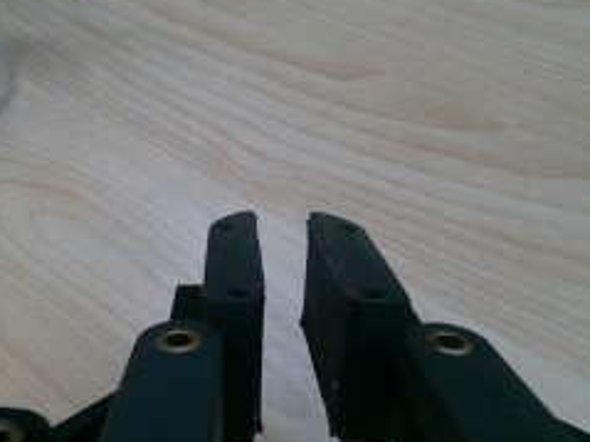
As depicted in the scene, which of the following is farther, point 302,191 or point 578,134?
point 578,134

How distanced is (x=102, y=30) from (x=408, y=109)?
5.26 inches

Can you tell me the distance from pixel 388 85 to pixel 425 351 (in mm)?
161

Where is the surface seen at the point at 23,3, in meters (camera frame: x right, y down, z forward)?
(-0.126, -0.101, 0.239)

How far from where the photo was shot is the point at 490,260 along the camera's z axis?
163mm

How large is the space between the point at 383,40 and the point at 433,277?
0.12 meters

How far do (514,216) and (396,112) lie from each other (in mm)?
57

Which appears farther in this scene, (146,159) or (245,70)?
(245,70)

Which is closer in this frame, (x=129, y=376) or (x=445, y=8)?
(x=129, y=376)

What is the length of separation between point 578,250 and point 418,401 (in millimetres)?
123

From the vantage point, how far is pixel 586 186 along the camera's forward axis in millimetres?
185

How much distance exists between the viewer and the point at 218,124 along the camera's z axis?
193 millimetres

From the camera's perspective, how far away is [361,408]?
79 mm

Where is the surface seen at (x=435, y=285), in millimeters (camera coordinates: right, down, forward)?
(39, 18, 156)

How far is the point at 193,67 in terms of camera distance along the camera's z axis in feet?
0.70

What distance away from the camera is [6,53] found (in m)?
0.20

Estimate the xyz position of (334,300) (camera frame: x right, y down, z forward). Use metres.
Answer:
(0.006, 0.012, 0.083)

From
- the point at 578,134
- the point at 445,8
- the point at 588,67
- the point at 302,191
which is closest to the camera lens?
the point at 302,191

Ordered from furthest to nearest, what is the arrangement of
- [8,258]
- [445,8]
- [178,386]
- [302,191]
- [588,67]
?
[445,8]
[588,67]
[302,191]
[8,258]
[178,386]

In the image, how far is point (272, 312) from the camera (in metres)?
0.15

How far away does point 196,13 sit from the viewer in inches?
9.43

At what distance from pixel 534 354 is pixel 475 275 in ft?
0.09

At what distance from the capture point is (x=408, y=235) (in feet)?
0.55
